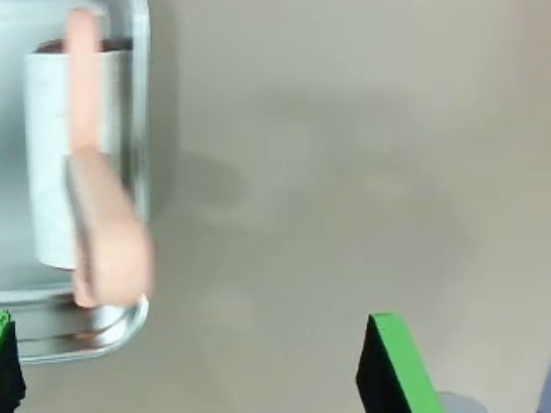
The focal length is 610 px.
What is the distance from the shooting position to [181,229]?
0.334 metres

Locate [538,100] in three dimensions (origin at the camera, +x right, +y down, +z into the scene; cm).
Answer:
(18.6, -7.1, 40.0)

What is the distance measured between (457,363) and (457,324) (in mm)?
35

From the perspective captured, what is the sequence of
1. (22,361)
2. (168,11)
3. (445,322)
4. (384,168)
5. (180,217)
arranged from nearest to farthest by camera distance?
(22,361) → (168,11) → (180,217) → (384,168) → (445,322)

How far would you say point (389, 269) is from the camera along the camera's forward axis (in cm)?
39.2

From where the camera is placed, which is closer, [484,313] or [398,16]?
[398,16]

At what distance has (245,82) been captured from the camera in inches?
12.71

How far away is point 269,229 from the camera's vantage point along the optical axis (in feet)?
1.157

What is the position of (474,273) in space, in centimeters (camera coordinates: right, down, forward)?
(14.2, 4.8, 42.1)

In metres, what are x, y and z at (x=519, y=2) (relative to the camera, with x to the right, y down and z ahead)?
(0.166, -0.132, 0.373)

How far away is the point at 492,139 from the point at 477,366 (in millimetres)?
177

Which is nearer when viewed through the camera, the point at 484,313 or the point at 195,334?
the point at 195,334

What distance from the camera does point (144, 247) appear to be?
0.498 feet

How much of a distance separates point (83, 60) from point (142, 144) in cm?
4.5

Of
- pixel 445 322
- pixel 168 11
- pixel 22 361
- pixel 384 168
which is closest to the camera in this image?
pixel 22 361

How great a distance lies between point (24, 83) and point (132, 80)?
7.0 cm

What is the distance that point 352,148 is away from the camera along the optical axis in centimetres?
35.7

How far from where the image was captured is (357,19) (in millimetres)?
335

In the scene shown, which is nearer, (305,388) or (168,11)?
(168,11)

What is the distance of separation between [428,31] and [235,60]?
0.123 meters

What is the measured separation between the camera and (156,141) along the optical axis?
1.031ft

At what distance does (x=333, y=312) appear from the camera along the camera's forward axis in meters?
0.386

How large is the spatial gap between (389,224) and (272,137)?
9.9cm
